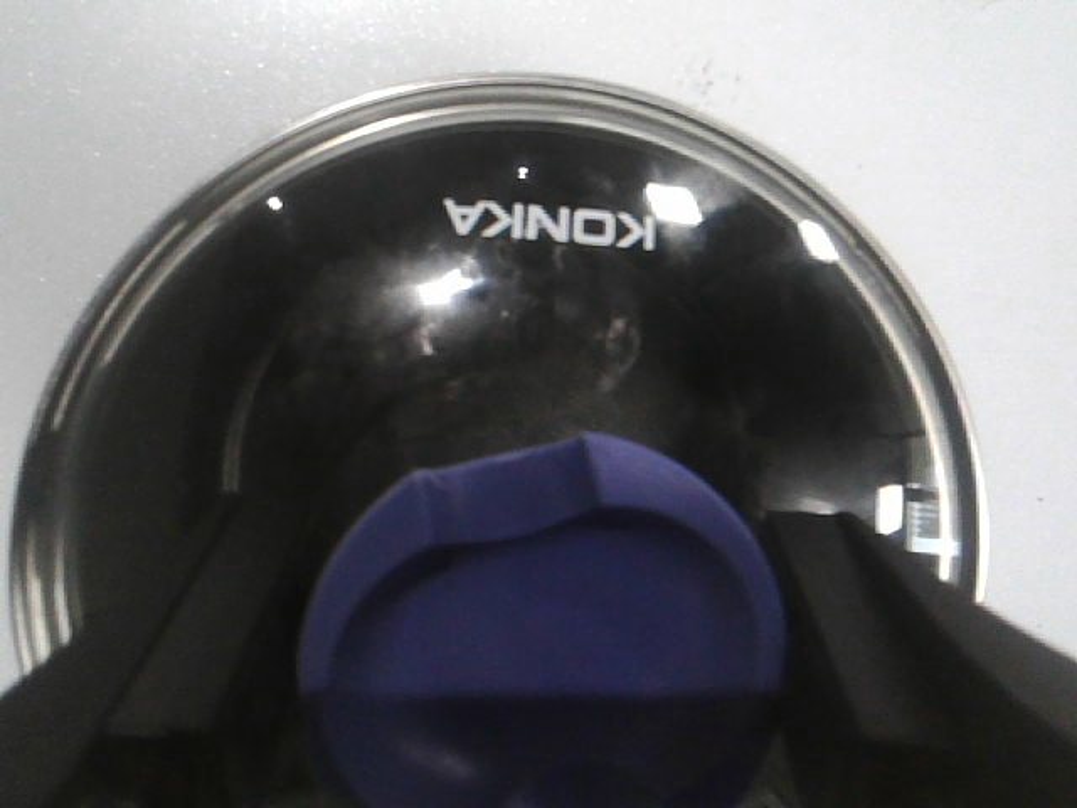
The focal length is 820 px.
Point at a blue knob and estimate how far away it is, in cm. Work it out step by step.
Position in the image: (547, 625)
Endpoints: (307, 620), (785, 620)
Size in the image = 785 - 307 = 478 px
True size ~ 5.4 cm
Depth = focal length * true size / size in the image = 820 * 5.4 / 478 = 9.3 cm
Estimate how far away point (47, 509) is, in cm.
14.2
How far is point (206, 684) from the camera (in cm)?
7.6
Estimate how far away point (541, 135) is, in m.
0.144
